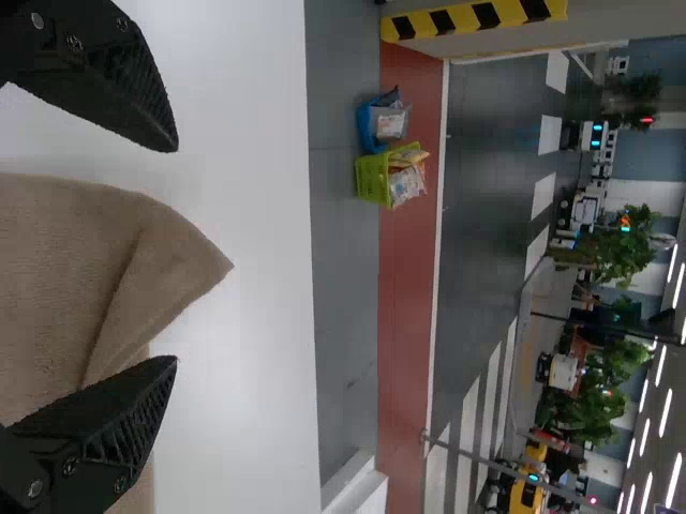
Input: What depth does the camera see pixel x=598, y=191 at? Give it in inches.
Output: ~498 in
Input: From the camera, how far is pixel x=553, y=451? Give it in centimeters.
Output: ~875 cm
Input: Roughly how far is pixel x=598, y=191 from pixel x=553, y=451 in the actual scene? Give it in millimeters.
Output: ~7920 mm
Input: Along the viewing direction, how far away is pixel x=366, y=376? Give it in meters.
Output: ~2.40 m
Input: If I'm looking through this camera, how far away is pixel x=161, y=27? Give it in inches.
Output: ~11 in
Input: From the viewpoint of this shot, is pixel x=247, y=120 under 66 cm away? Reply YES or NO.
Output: YES
